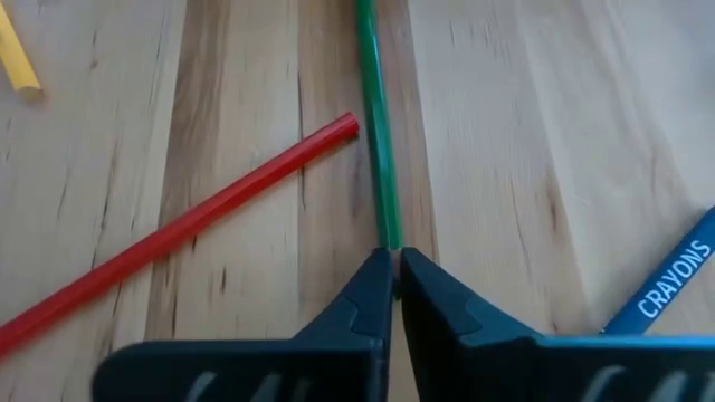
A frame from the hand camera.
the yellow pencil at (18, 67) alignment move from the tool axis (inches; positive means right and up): (-5.1, +2.2)
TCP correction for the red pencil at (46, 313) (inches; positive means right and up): (-4.0, -0.4)
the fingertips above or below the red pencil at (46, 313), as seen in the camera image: above
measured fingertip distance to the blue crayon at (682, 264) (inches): 3.3
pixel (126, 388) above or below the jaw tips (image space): below
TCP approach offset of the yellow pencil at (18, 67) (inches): 1.4
